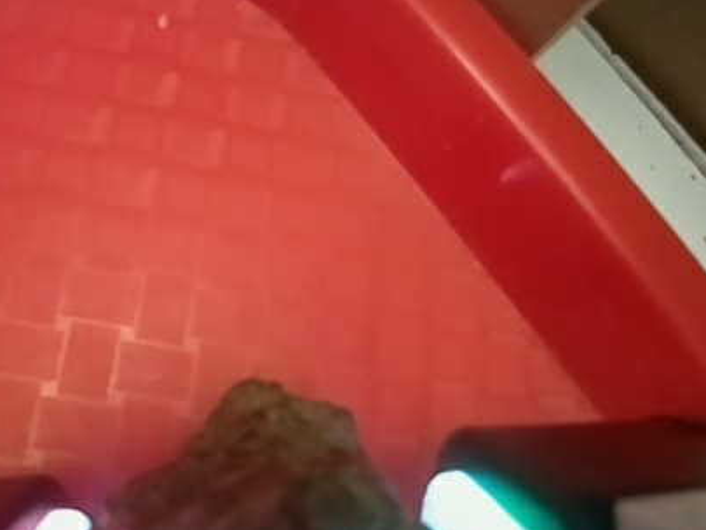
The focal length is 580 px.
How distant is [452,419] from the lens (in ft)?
0.271

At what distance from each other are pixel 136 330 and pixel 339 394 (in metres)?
0.028

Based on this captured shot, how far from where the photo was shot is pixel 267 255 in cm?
8.0

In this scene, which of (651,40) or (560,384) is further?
(651,40)

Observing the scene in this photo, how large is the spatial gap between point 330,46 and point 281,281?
38mm

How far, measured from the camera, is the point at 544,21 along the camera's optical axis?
0.272 ft

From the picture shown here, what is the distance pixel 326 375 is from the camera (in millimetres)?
78

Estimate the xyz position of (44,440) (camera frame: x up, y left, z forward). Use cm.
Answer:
(-2.1, 3.7, 6.3)

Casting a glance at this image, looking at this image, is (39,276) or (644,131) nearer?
(39,276)

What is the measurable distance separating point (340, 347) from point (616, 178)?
43 millimetres

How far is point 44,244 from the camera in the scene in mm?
70

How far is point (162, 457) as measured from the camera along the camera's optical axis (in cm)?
6.8

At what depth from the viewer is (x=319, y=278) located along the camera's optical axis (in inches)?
3.23

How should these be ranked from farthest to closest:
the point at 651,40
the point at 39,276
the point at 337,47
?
the point at 651,40, the point at 337,47, the point at 39,276

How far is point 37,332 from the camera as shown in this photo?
67mm

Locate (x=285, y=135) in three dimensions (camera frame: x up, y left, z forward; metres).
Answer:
(0.020, 0.010, 0.087)

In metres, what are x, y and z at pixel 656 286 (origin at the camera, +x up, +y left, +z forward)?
(-0.003, -0.039, 0.078)

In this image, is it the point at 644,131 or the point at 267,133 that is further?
the point at 644,131

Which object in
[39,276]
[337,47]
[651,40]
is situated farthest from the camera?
[651,40]

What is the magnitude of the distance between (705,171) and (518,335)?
0.214ft

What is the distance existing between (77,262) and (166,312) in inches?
0.53

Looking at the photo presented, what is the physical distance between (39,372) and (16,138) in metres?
0.032

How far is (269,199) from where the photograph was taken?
83 mm
